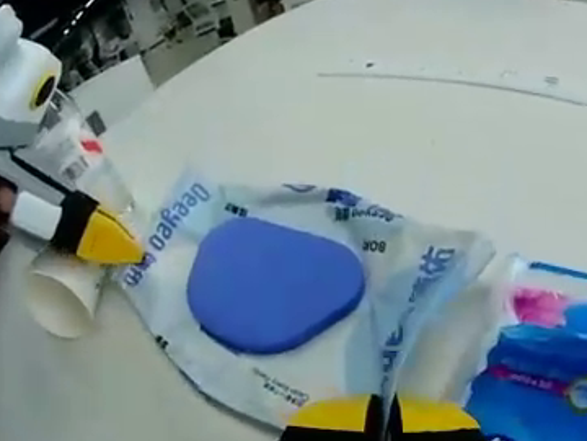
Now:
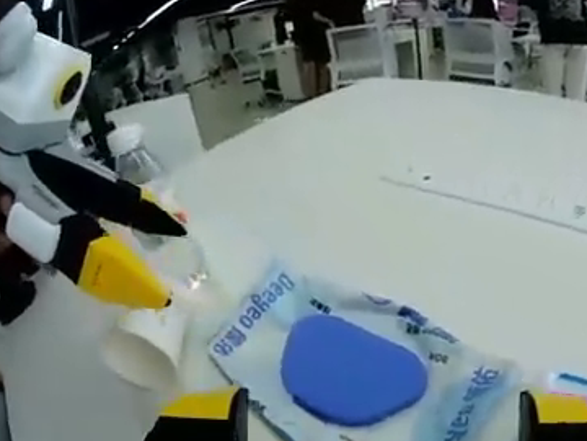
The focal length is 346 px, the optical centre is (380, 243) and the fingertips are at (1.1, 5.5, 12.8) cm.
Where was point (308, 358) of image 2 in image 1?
[220, 273]
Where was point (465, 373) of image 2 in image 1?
[410, 259]
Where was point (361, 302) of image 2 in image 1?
[281, 195]
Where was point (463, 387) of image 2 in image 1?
[409, 281]
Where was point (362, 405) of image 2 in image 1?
[282, 325]
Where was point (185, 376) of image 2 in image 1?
[101, 317]
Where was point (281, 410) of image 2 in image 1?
[184, 346]
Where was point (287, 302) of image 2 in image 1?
[201, 214]
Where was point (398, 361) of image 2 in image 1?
[326, 259]
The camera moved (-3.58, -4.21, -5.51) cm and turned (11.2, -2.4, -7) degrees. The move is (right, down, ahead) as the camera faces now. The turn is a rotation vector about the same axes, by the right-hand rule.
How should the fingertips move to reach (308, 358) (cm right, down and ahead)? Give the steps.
Match in image 1: (220, 273)
Lens distortion: too large to triangulate
Estimated depth ~ 23.1 cm
Right of the camera ~ -5.1 cm
Down from the camera ~ 8.1 cm
Offset = (right, down, depth) - fingertips = (-5.1, 8.1, 23.1) - (1.1, 5.5, 12.8) = (-6.2, 2.6, 10.3) cm
If I closed now, would that point be between the fingertips? no
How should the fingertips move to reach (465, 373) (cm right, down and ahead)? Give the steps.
Match in image 1: (410, 259)
Lens distortion: too large to triangulate
Estimated depth ~ 20.9 cm
Right of the camera ~ 5.5 cm
Down from the camera ~ 8.5 cm
Offset = (right, down, depth) - fingertips = (5.5, 8.5, 20.9) - (1.1, 5.5, 12.8) = (4.4, 3.0, 8.1) cm
If I closed now, would that point be between the fingertips? no
